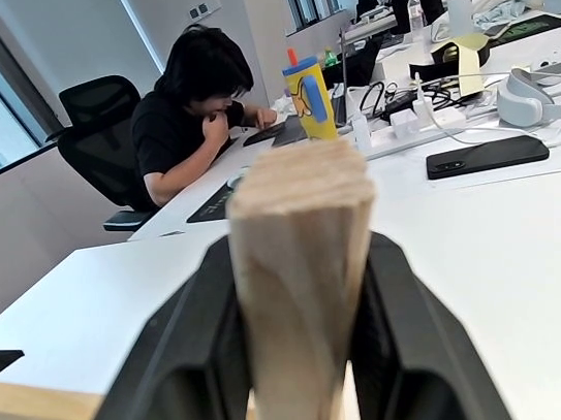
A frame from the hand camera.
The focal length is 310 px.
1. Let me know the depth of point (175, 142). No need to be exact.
Somewhere near 1029 mm.
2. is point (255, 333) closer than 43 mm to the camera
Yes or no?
no
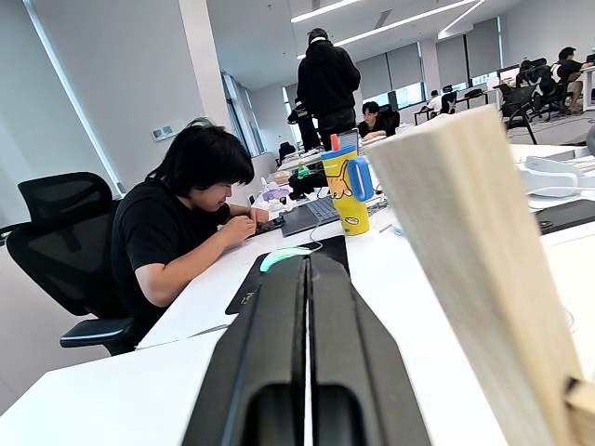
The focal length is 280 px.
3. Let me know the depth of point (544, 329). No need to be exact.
Somewhere near 77 mm.
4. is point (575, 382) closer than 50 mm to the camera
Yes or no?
no
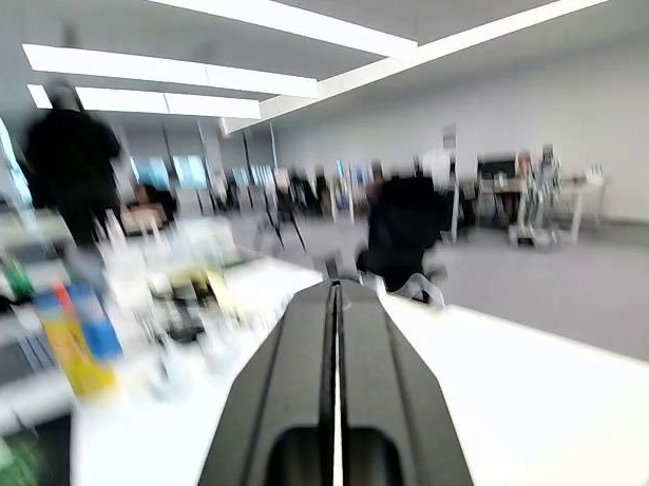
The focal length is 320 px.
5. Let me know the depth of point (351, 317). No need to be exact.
Somewhere near 74 mm.
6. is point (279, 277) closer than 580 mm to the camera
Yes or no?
no
